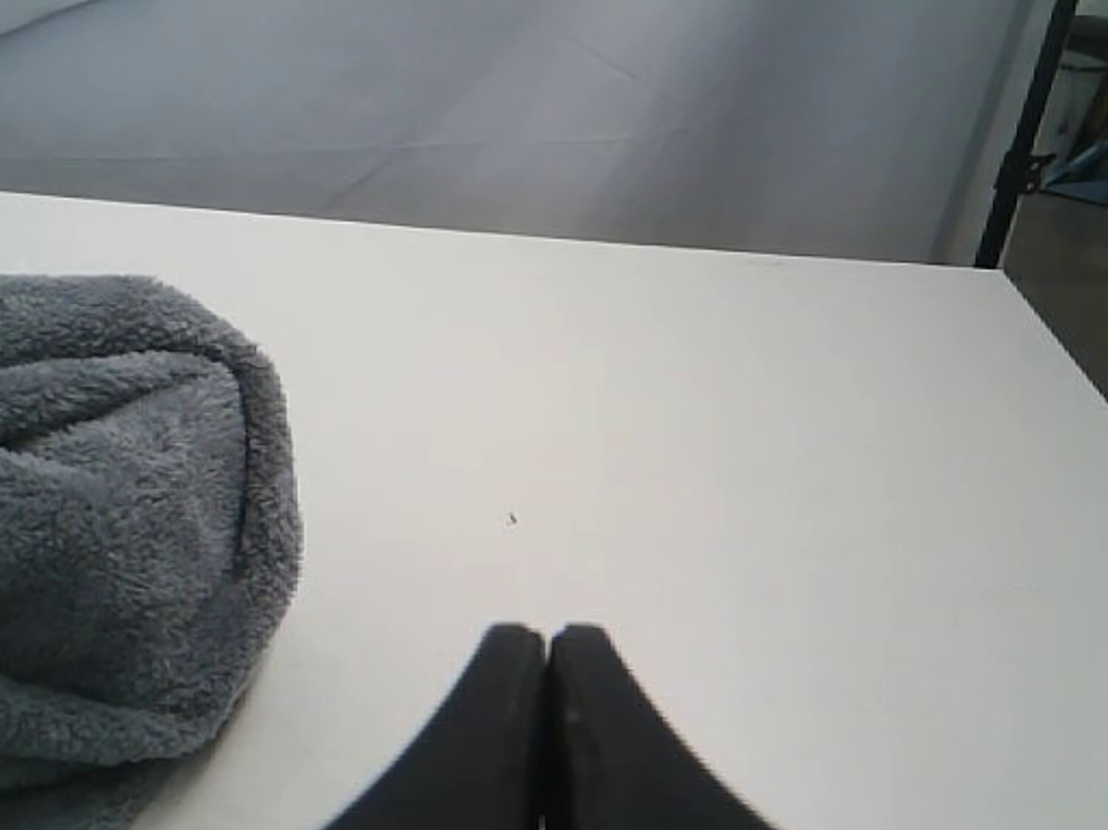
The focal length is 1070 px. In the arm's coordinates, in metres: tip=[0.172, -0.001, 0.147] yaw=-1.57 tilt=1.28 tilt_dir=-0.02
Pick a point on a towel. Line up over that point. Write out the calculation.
Towel: pixel (35, 546)
Going straight down, the gripper lands: below the picture
Gap right in the picture ≈ -0.108 m
Gap up in the picture ≈ 0.109 m
Picture right, in the arm's axes = (cos(yaw), sin(yaw)) = (cos(-1.57), sin(-1.57)) = (0.001, -1.000)
Picture up, in the arm's axes = (-sin(yaw), cos(yaw)) = (1.000, 0.001)
Move = gap right * picture right + gap up * picture up = -0.108 * (0.001, -1.000) + 0.109 * (1.000, 0.001) = (0.109, 0.108) m
Goal = tip + move = (0.172, -0.001) + (0.109, 0.108) = (0.281, 0.107) m
Distance to move = sqrt(0.109^2 + 0.108^2) = 0.153 m
Lined up before the move (within 0.02 m)? 0.153 >= 0.02, so no
